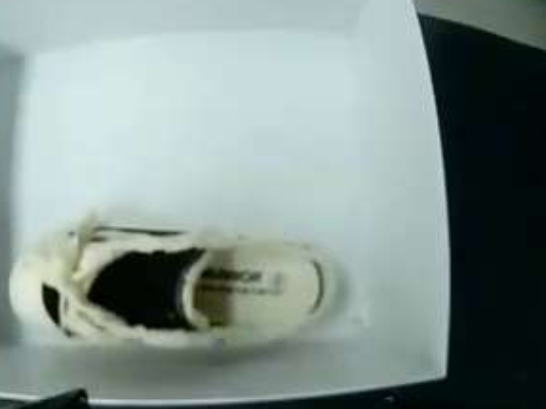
From the image, the width of the shoe at pixel (x=170, y=290) is estimated at 7 cm.
Along the camera's viewing axis, the white box at pixel (x=229, y=80) is 34 cm out.
